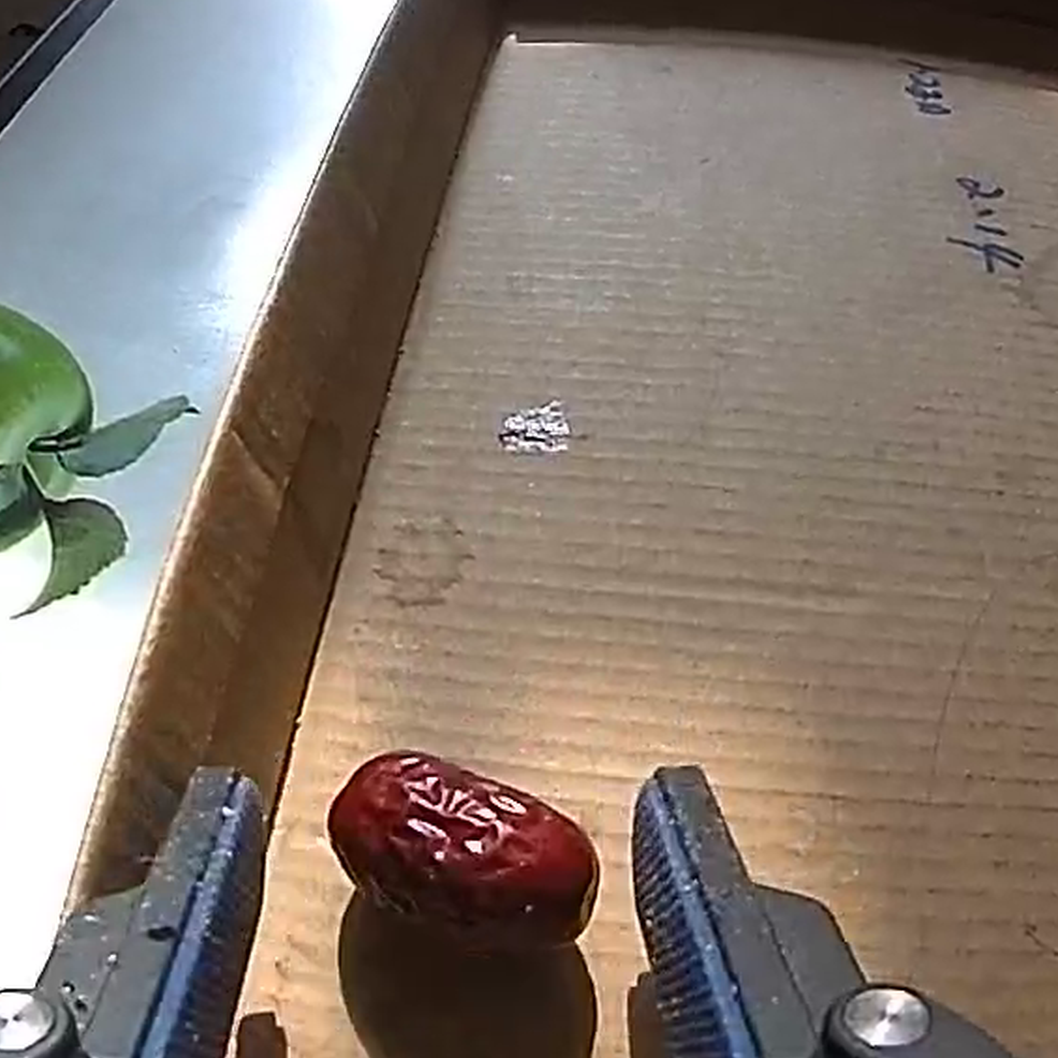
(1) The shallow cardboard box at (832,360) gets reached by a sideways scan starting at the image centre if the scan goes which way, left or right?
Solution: right
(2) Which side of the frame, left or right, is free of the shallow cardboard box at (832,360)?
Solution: left
